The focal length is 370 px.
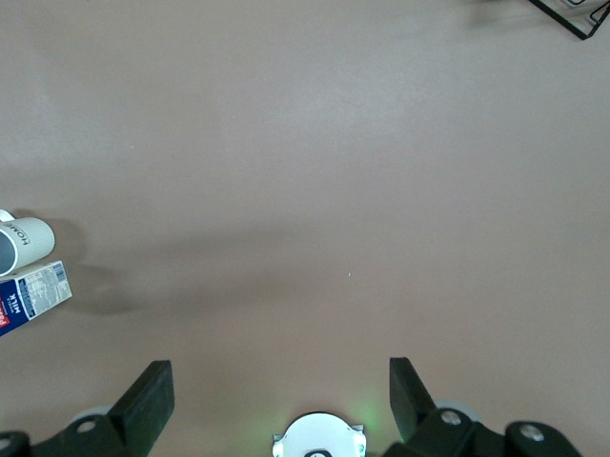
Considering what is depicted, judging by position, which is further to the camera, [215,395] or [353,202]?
[215,395]

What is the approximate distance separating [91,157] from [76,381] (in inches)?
17.06

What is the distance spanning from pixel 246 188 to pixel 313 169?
4.70 inches

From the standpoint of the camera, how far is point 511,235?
2.153 feet

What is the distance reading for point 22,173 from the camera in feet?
2.06

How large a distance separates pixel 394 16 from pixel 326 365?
620 millimetres

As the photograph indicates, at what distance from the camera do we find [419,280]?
26.46 inches

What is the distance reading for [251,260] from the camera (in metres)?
0.66

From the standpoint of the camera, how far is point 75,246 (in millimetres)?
655

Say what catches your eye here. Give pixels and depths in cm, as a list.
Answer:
- cup (24, 243): 56.9 cm

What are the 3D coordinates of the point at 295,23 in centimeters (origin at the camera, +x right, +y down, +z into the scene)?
(-1.8, -33.0, 58.5)

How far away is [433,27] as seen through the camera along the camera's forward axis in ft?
1.92

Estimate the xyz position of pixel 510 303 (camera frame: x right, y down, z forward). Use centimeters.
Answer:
(37.8, 13.7, 68.2)

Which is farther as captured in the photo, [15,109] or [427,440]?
[15,109]

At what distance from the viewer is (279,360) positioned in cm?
70.2

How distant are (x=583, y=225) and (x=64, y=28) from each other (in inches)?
36.99

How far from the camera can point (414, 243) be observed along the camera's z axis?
65.8 centimetres

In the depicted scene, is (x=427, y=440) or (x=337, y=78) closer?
(x=427, y=440)
